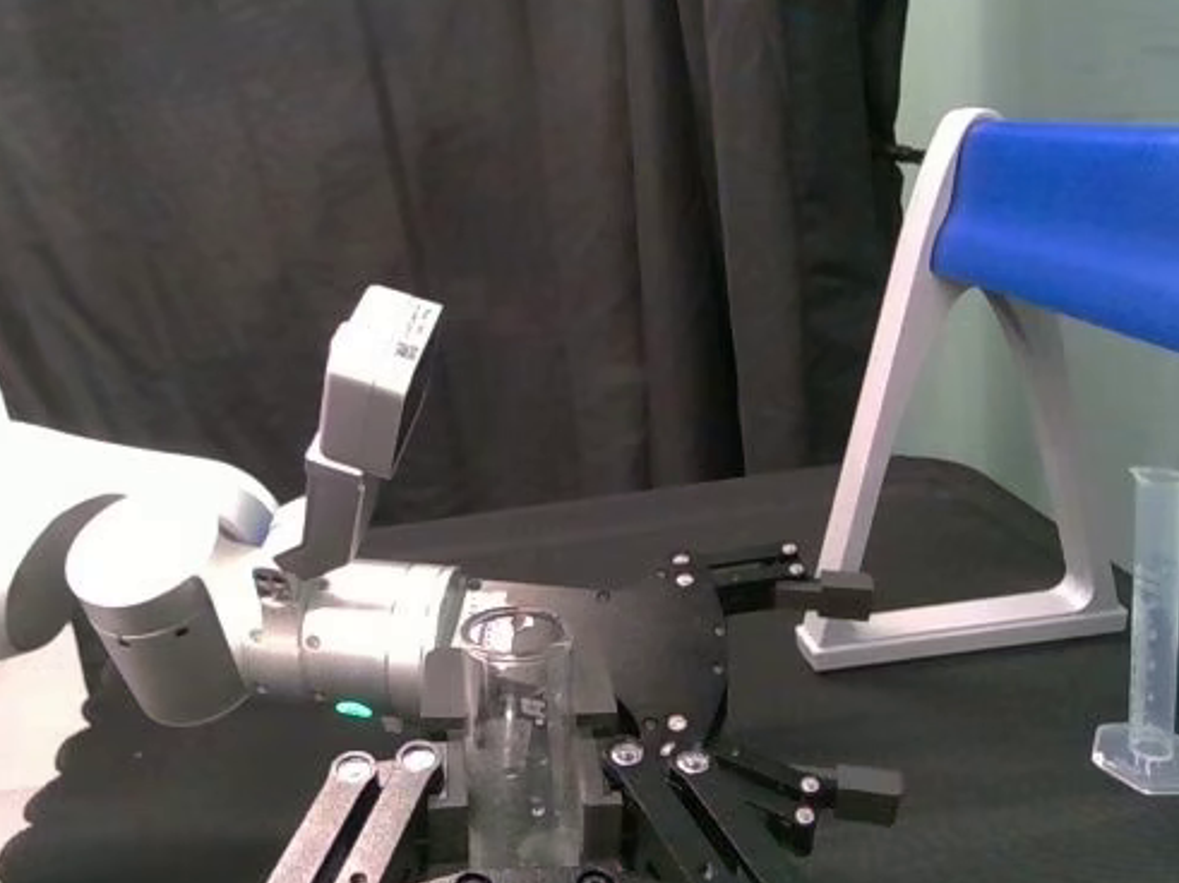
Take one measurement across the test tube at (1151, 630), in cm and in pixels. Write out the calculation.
Real span: about 13.6 cm
Edge pixels: (1151, 469), (1151, 793)
Span in pixels = 793 - 469 = 324 px
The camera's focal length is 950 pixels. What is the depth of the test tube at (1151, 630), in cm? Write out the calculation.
Distance = focal length * real span / span in pixels = 950 * 13.6 / 324 = 39.9 cm
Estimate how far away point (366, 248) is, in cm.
120.1
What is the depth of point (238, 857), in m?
0.42
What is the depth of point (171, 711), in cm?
37.4
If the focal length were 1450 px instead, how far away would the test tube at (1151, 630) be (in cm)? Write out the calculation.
Distance = focal length * real span / span in pixels = 1450 * 13.6 / 324 = 60.9 cm
